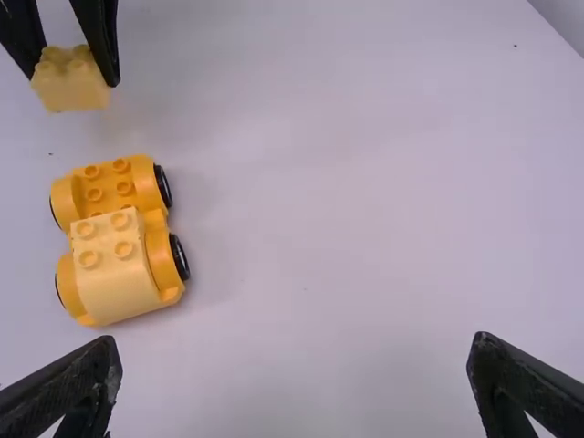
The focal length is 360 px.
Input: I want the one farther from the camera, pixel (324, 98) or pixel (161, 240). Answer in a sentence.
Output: That's pixel (324, 98).
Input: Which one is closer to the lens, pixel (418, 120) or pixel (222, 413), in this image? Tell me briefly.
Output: Should be pixel (222, 413).
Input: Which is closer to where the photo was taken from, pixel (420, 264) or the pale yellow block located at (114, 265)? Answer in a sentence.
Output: I'd say the pale yellow block located at (114, 265).
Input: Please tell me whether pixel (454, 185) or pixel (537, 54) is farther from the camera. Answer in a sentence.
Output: Pixel (537, 54) is further away.
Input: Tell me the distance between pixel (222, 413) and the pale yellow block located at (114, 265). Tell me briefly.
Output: Around 9.0 cm.
